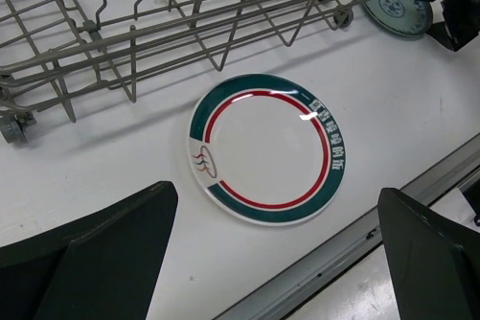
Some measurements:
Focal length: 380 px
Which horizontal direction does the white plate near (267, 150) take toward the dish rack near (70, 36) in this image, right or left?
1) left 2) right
1
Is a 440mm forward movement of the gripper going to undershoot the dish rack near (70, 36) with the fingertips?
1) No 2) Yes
1
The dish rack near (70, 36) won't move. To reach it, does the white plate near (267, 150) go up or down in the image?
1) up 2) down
1
